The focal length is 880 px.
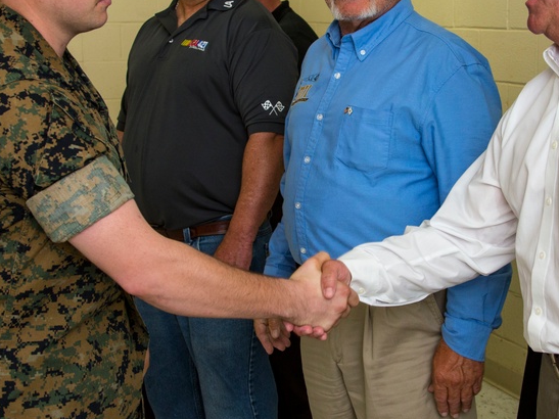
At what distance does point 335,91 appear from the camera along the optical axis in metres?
1.99

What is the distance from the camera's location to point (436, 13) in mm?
3656

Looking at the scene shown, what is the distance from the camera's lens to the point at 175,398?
2.64 metres

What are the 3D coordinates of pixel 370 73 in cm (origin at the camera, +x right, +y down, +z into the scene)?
(20, -30, 193)

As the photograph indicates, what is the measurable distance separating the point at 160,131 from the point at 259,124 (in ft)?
0.95

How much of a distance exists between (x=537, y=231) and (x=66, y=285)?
2.67ft

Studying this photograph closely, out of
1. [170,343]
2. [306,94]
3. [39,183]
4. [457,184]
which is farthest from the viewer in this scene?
[170,343]

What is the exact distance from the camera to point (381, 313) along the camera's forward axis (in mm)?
1913

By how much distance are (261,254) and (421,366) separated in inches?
31.5

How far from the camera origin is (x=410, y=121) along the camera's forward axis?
1834 millimetres

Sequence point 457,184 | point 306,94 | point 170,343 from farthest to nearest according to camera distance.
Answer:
point 170,343
point 306,94
point 457,184

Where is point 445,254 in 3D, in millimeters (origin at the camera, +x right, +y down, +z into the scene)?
(328, 90, 1724)

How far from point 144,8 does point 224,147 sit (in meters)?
2.66

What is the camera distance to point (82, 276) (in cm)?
157

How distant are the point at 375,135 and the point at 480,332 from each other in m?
0.47

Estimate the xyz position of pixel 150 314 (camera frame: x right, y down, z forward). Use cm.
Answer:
(-36, 30, 256)

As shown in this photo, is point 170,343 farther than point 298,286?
Yes

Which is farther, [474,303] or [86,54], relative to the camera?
[86,54]

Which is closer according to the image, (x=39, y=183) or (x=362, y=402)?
(x=39, y=183)

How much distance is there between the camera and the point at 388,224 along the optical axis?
74.2 inches

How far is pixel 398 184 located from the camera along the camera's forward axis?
188 centimetres

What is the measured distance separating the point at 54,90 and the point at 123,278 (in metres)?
0.33

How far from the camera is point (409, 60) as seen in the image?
188 centimetres
